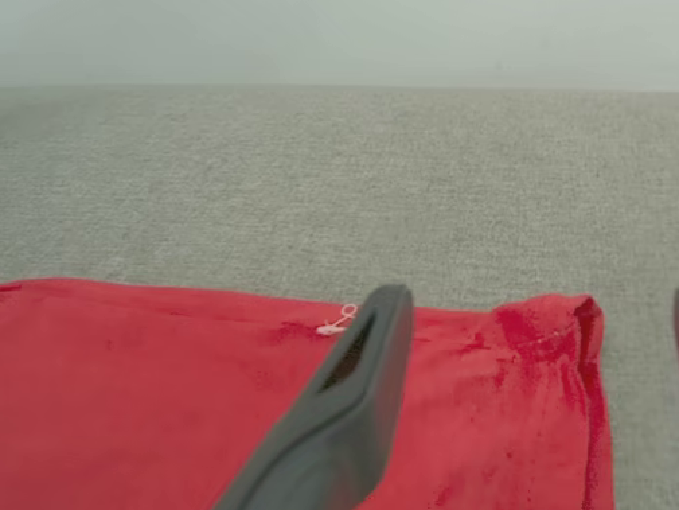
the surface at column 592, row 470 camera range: 0.16 m.
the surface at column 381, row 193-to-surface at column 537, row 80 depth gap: 0.24 m.
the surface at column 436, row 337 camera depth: 0.21 m.
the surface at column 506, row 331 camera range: 0.20 m.
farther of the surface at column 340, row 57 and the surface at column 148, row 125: The surface at column 340, row 57.
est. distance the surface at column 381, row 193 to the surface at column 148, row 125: 0.16 m.
